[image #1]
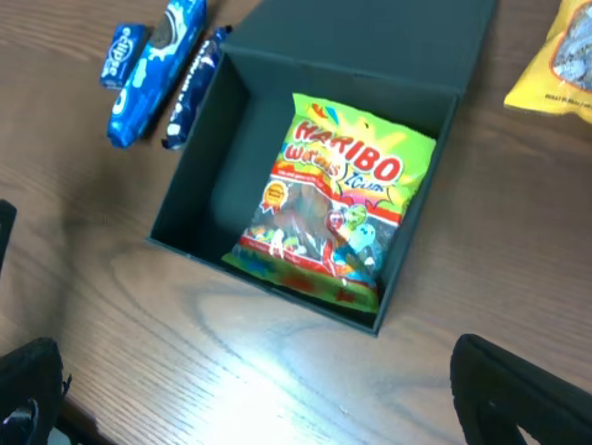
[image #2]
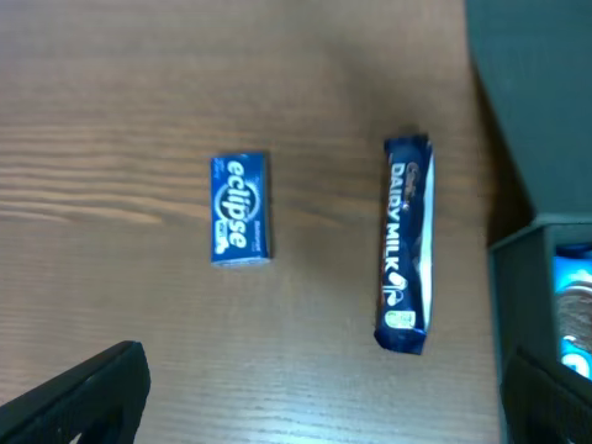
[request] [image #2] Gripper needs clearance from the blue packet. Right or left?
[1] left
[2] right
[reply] 1
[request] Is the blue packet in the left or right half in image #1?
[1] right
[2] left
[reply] 2
